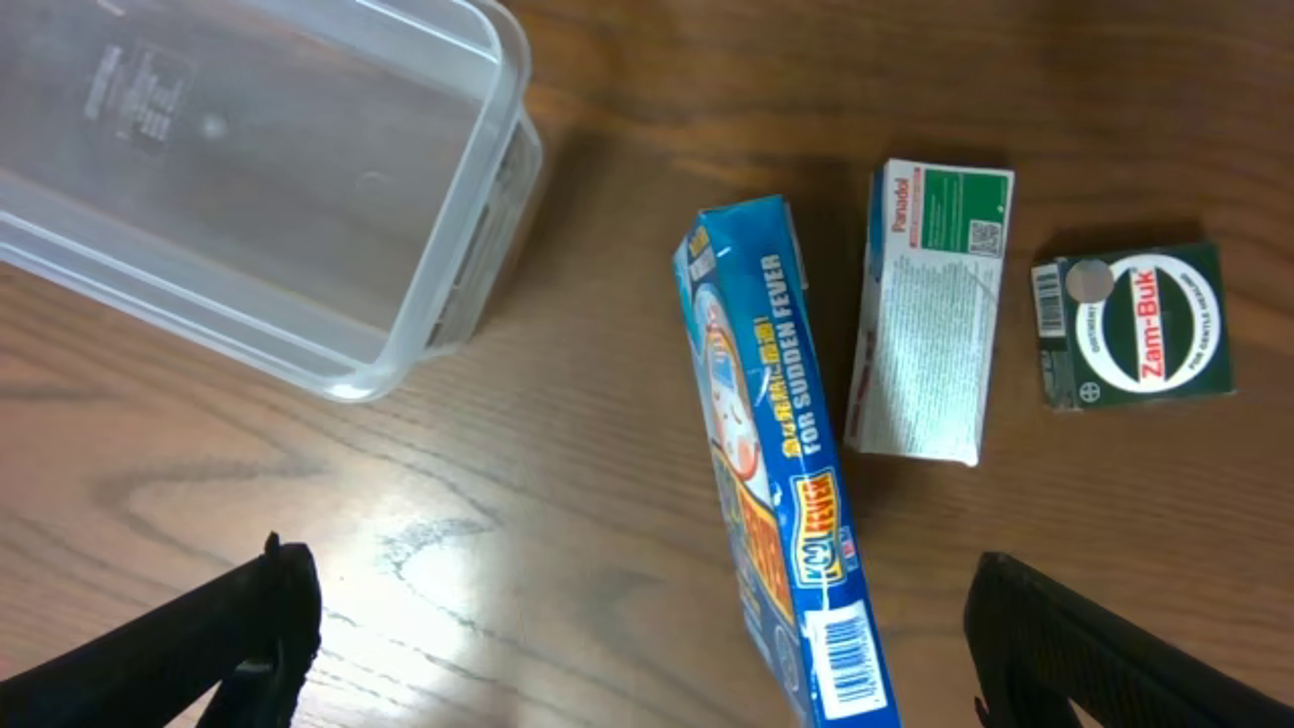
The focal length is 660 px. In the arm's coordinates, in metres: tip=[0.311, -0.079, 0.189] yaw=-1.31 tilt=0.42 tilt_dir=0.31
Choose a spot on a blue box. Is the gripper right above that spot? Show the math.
Blue box: at (805, 605)
Where the gripper would land: (652, 436)
Offset right in the picture ≈ 0.046 m
Offset up in the picture ≈ -0.036 m
Picture right, in the arm's axes = (cos(yaw), sin(yaw)) = (cos(-1.31), sin(-1.31)) = (0.258, -0.966)
Picture up, in the arm's axes = (-sin(yaw), cos(yaw)) = (0.966, 0.258)
Move = offset right · picture right + offset up · picture up = 0.046 · (0.258, -0.966) + (-0.036) · (0.966, 0.258) = (-0.023, -0.054) m
Goal = tip + move = (0.311, -0.079) + (-0.023, -0.054) = (0.288, -0.133) m
Length of the move = √((-0.023)² + (-0.054)²) = 0.059 m
Lined up (within 0.02 m)? 0.059 ≥ 0.02, so no
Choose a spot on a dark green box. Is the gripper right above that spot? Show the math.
Dark green box: at (1135, 346)
Where the gripper would land: (652, 436)
Offset right in the picture ≈ 0.193 m
Offset up in the picture ≈ 0.042 m
Picture right, in the arm's axes = (cos(yaw), sin(yaw)) = (cos(-1.31), sin(-1.31)) = (0.258, -0.966)
Picture up, in the arm's axes = (-sin(yaw), cos(yaw)) = (0.966, 0.258)
Move = offset right · picture right + offset up · picture up = 0.193 · (0.258, -0.966) + 0.042 · (0.966, 0.258) = (0.090, -0.176) m
Goal = tip + move = (0.311, -0.079) + (0.090, -0.176) = (0.401, -0.255) m
Length of the move = √(0.090² + (-0.176)²) = 0.198 m
Lined up (within 0.02 m)? 0.198 ≥ 0.02, so no
